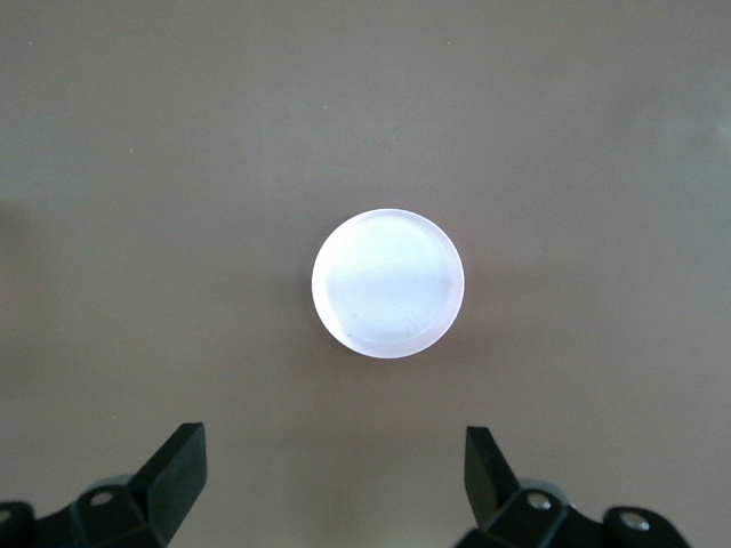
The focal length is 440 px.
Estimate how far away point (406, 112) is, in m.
0.520
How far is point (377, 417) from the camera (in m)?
0.580
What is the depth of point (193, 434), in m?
0.139
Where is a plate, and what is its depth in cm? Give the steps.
Pixel: (386, 273)
Endpoints: (312, 283), (464, 283)
Apparent span = 464 - 312 = 152 px
Real span ≈ 18.5 cm
Depth = focal length × real span / apparent span = 440 × 18.5 / 152 = 53.6 cm
